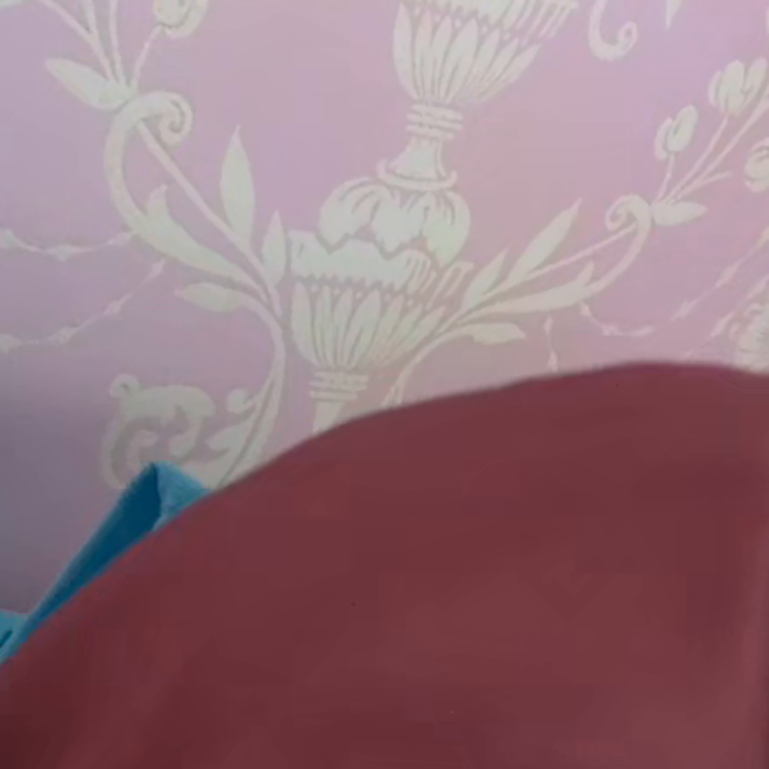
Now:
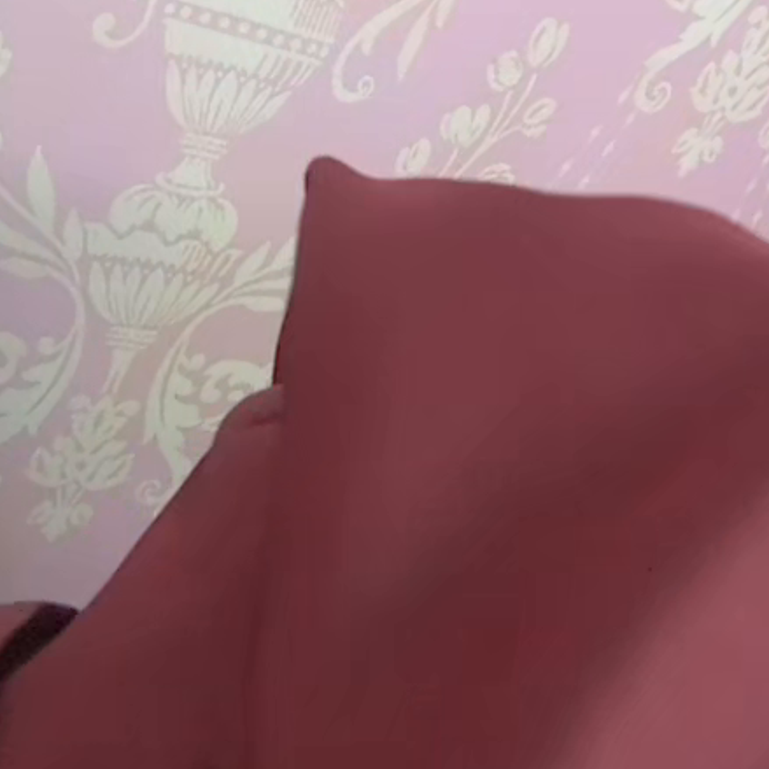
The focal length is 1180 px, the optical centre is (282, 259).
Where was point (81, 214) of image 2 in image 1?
[285, 220]
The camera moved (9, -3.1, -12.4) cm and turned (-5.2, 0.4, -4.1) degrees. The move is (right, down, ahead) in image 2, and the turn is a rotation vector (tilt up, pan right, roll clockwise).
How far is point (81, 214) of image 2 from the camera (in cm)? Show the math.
Match in image 1: (285, 220)
Lens distortion: small
With the camera's turn undone = (285, 220) rotated by (5.2, -0.4, 4.1) degrees = (283, 112)
Parallax in x = 283 - 81 = 202 px
Pixels from centre = 283 - 282 = 1 px
Depth = (focal length * move right - pixels from centre * move ahead) / parallax = (1180 * 9 - 1 * (-12.4)) / 202 = (10620 - (-12.4)) / 202 = 10632.4 / 202 = 52.6 cm
